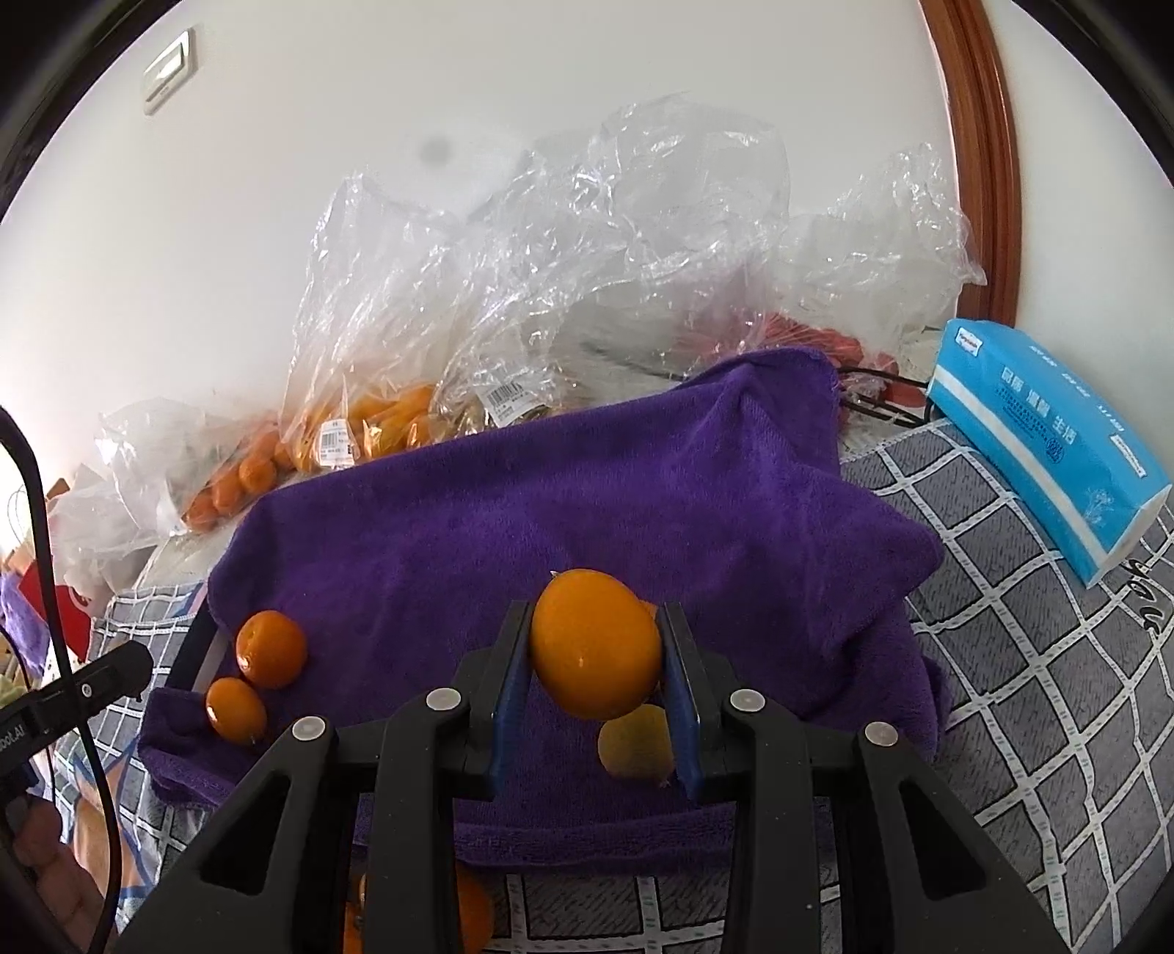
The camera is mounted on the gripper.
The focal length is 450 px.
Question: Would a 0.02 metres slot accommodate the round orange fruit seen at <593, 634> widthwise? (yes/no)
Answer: no

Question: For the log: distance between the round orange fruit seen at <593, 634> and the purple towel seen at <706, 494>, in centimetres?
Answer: 13.2 centimetres or so.

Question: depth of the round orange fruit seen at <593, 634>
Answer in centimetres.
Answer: The round orange fruit seen at <593, 634> sits about 9.8 centimetres away.

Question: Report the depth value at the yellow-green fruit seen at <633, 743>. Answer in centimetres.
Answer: The camera is 11.6 centimetres from the yellow-green fruit seen at <633, 743>.

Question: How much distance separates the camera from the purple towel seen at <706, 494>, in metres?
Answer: 0.214 metres.

